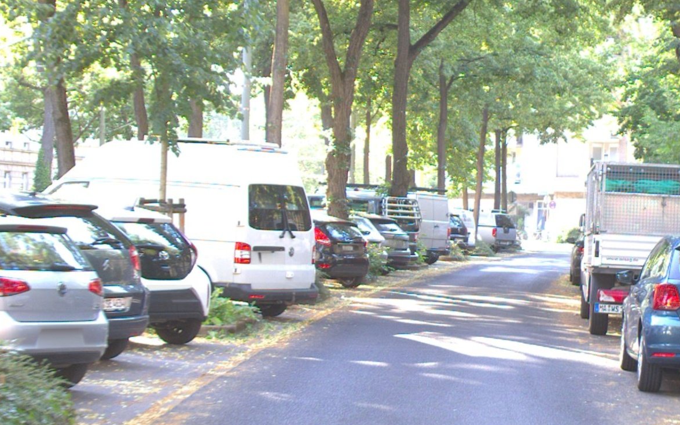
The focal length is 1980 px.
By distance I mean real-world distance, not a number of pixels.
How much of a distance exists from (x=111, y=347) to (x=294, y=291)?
11.3 metres

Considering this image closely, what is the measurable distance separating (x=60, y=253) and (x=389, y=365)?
498 cm

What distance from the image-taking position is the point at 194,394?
1732 cm

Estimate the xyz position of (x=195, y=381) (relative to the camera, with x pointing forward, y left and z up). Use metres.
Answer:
(18.52, 1.34, -1.56)

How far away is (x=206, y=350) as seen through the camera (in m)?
22.1

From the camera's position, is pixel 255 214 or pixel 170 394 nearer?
pixel 170 394

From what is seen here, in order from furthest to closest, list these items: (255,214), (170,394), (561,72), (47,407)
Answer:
(561,72) > (255,214) > (170,394) > (47,407)

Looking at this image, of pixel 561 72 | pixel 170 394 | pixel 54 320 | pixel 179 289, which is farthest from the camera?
pixel 561 72

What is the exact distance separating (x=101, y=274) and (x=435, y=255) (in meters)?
39.2

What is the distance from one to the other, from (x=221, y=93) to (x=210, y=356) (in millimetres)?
5168

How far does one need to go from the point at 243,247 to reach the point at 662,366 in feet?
34.7

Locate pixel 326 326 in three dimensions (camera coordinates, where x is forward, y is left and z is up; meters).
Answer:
(27.49, 0.19, -1.57)

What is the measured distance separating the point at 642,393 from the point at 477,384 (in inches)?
62.8

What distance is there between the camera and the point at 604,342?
82.1ft

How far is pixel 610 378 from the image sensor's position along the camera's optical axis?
63.8 feet

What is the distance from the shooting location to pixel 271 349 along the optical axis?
2277cm

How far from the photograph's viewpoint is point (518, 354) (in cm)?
2234

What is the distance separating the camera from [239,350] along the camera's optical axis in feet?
73.7

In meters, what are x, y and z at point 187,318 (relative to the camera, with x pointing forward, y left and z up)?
(21.66, 1.67, -1.14)

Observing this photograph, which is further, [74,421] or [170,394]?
[170,394]

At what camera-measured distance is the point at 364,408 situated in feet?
53.1

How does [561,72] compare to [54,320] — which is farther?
[561,72]

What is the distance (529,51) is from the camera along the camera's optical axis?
65764 millimetres
